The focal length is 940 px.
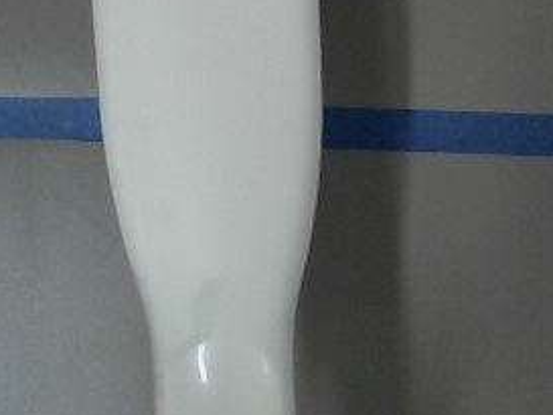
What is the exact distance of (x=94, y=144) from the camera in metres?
0.223

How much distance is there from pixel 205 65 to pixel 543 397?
12.5cm

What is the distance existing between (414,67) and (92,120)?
77 millimetres

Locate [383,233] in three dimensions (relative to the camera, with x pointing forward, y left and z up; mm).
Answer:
(228, -25, -6)

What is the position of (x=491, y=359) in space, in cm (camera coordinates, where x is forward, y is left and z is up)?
(23.0, -5.0, -3.6)

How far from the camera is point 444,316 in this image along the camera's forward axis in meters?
0.229

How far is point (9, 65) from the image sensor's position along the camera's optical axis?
0.727 feet

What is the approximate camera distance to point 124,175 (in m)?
0.155

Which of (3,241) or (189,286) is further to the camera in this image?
(3,241)

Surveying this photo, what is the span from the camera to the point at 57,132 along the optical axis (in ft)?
0.729

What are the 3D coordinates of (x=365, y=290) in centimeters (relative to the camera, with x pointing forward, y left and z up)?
(22.7, -2.1, -2.0)

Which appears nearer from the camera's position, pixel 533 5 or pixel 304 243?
pixel 304 243

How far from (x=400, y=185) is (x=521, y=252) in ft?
0.106

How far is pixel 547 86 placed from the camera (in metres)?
0.231

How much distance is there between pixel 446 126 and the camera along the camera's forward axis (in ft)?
0.748

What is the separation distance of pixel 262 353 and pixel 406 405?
0.089 meters

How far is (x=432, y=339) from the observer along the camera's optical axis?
0.750ft

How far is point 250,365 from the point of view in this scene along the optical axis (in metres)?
0.148

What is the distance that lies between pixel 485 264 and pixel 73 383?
0.102 metres
